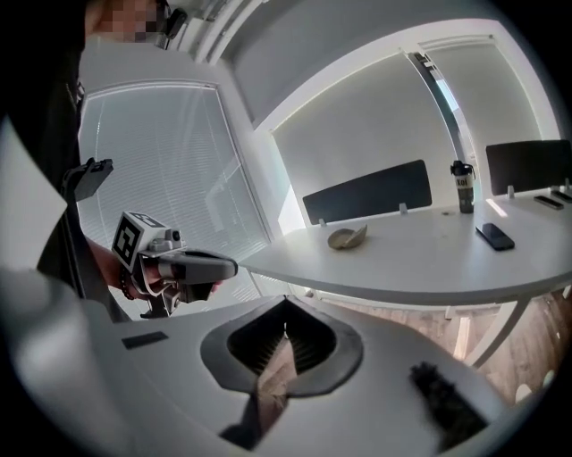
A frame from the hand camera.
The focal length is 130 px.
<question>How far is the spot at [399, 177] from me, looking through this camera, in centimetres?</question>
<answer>~55.4 cm</answer>
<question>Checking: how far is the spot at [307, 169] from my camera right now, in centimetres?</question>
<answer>~110.2 cm</answer>
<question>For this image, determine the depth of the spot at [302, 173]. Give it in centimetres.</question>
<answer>~114.2 cm</answer>
